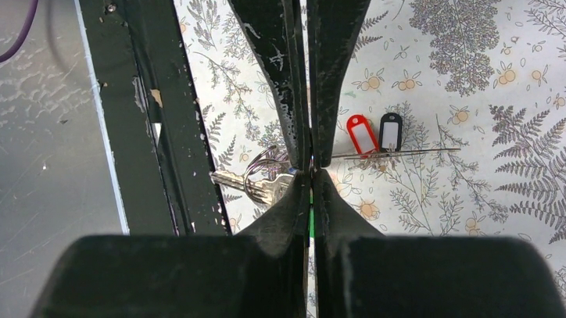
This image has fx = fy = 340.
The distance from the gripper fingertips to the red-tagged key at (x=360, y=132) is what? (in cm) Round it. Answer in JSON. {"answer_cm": 21}
